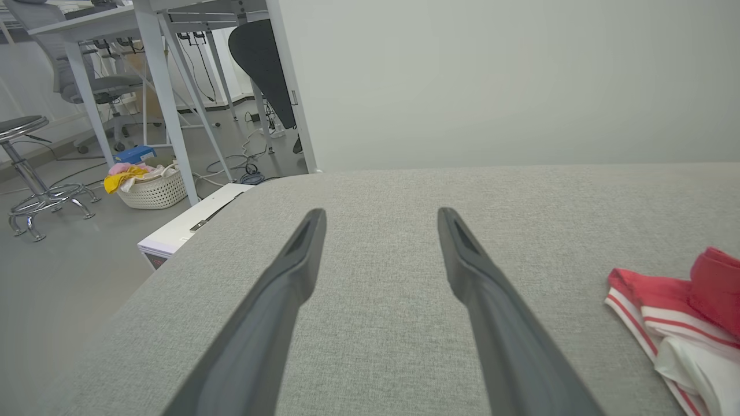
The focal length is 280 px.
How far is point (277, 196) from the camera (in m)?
0.45
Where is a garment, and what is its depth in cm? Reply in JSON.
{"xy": [666, 318], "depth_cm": 17.8}
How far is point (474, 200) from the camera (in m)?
0.35
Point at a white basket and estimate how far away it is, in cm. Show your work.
Position in the image: (155, 194)
Edge pixels: (148, 181), (157, 208)
Size in pixels = sqrt((157 - 148)^2 + (208 - 181)^2) = 28 px
Actual size ≈ 13.0 cm
Distance from the camera = focal length * actual size / size in pixels = 280 * 13.0 / 28 = 130.0 cm
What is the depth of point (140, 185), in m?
1.19
